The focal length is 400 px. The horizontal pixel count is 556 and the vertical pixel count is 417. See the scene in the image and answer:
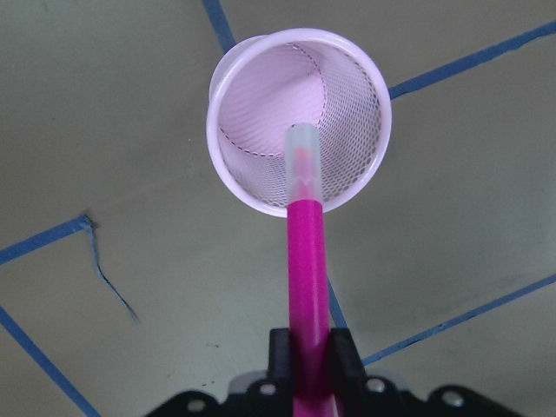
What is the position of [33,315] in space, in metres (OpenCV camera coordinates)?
(-0.192, 0.084, 0.313)

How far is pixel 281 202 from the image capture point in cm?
21.3

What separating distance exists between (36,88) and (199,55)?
4.04 inches

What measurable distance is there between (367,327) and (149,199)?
0.234 m

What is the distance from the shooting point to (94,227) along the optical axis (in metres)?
0.294

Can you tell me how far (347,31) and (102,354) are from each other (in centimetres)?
31.8

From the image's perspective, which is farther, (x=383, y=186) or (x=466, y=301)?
(x=466, y=301)

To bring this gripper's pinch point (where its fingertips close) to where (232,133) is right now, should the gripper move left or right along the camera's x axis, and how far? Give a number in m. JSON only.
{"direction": "left", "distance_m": 0.044}

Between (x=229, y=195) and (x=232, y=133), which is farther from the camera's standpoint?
(x=229, y=195)

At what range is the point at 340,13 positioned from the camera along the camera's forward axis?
266 millimetres

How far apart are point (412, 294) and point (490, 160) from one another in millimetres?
138

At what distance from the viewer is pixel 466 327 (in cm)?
41.1

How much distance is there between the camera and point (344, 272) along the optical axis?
0.353 m

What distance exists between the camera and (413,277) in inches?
14.57

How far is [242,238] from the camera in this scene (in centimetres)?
32.0

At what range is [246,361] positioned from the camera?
0.373 m

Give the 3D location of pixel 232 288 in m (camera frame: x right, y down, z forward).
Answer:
(-0.040, 0.067, 0.338)

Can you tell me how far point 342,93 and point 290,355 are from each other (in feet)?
0.535

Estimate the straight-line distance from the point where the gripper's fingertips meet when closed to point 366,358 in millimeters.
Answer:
269

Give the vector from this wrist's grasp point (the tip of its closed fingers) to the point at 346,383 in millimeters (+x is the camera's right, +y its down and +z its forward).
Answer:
(7, -8, -45)

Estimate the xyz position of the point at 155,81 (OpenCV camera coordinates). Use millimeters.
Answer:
(-80, -82, 261)

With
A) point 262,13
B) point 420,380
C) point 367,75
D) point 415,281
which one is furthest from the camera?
point 420,380

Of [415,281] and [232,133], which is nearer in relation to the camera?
[232,133]

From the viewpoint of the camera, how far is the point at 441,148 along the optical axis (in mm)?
322

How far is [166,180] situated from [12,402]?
0.244 m

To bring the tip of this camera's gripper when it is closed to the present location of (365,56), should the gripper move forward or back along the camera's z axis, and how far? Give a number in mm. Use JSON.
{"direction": "forward", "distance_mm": 25}

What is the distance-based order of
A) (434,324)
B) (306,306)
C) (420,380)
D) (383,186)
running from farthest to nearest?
(420,380)
(434,324)
(383,186)
(306,306)
